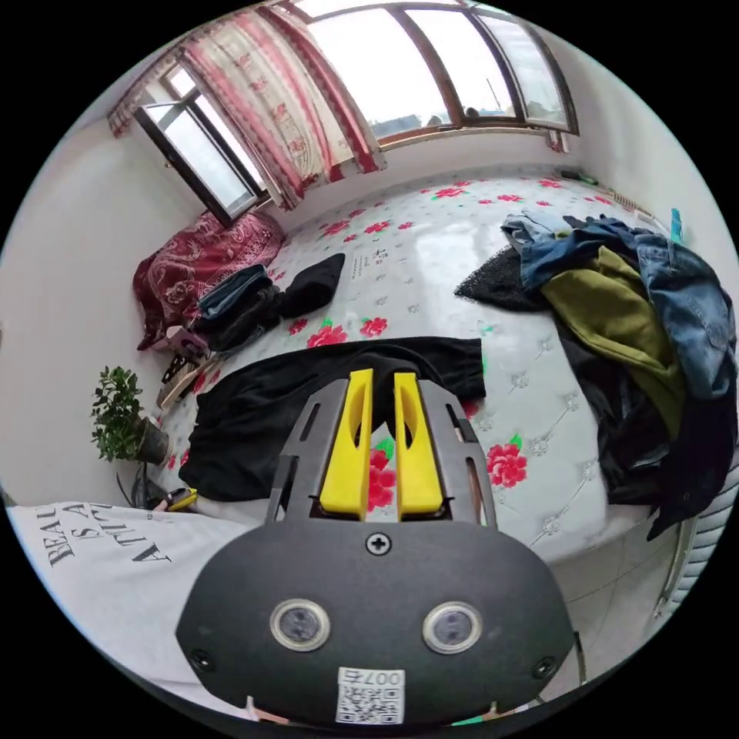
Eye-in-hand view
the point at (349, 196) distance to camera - 1351 mm
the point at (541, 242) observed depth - 418 mm
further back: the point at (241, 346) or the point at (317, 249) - the point at (317, 249)
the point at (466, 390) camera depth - 390 mm
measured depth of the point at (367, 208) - 1232 mm
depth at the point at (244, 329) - 831 mm
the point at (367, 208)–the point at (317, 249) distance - 518 mm
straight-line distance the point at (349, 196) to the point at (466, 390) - 1778 mm
